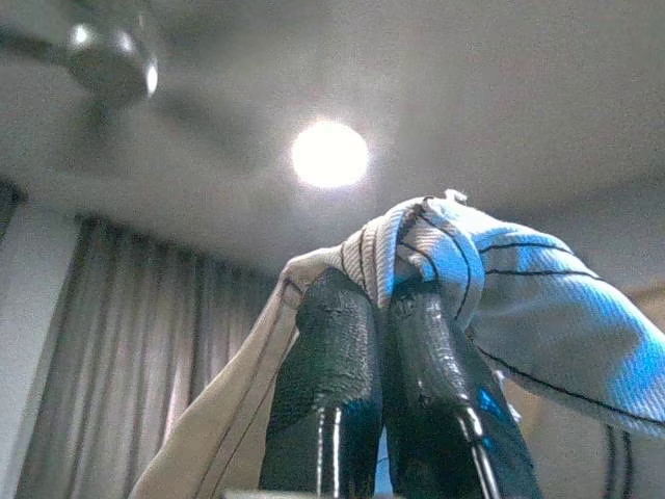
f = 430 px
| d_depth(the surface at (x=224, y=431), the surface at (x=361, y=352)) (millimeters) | 43 |
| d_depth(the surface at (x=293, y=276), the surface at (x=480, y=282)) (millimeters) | 22 |
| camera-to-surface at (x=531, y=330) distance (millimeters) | 96 |
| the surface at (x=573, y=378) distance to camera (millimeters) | 91 |
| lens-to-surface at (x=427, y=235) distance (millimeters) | 89 |
